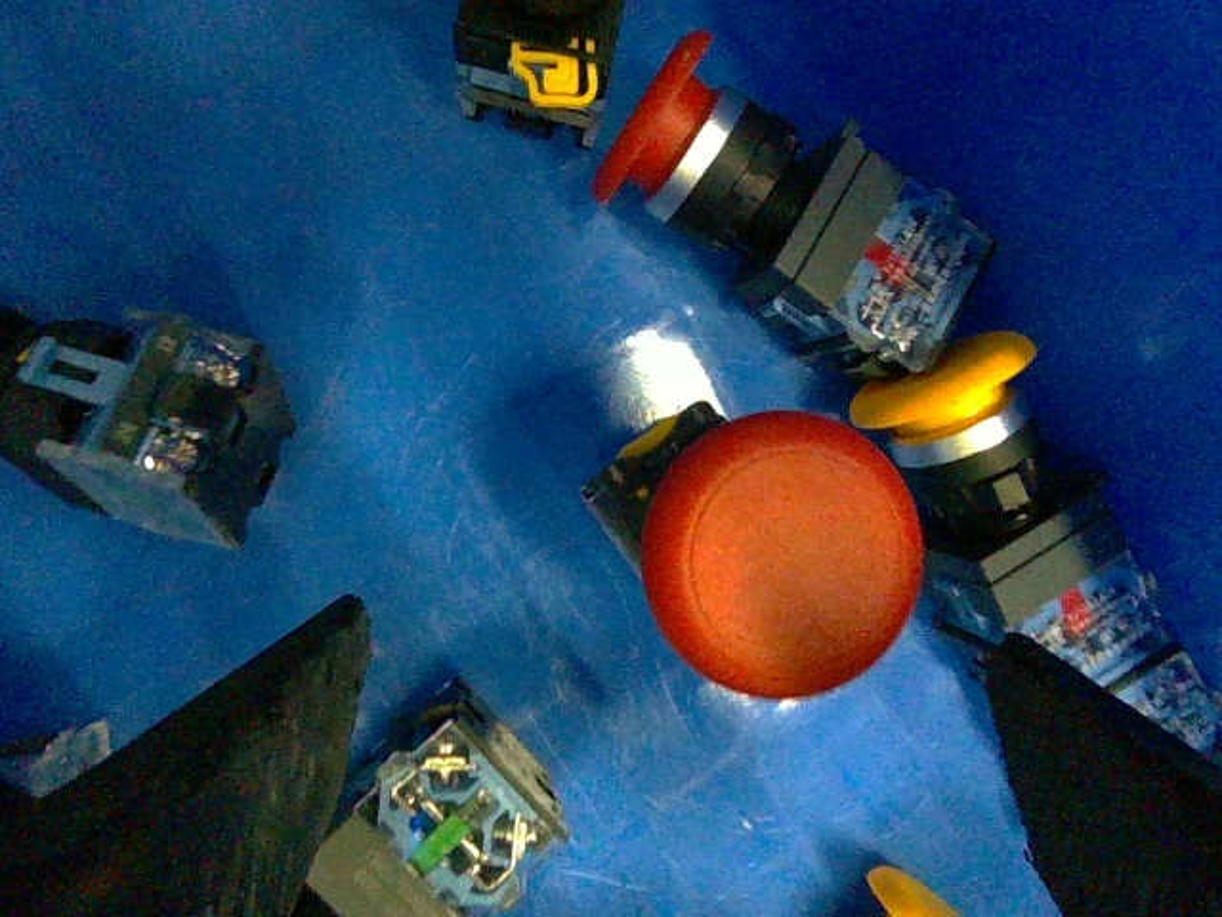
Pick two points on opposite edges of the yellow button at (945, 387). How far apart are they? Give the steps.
Actual size ≈ 1.2 cm
Endpoints: (935, 365), (961, 420)
Size in the image = √((961 − 935)² + (420 − 365)²) = 61 px
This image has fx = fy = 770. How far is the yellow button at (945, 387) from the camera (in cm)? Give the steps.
Depth = focal length × actual size / size in the image = 770 × 1.2 / 61 = 15.1 cm
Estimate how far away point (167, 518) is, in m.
0.13
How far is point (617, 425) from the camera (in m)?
0.16
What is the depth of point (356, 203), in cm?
15.7
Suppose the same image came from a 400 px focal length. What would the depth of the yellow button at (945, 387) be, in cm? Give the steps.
Depth = focal length × actual size / size in the image = 400 × 1.2 / 61 = 7.9 cm
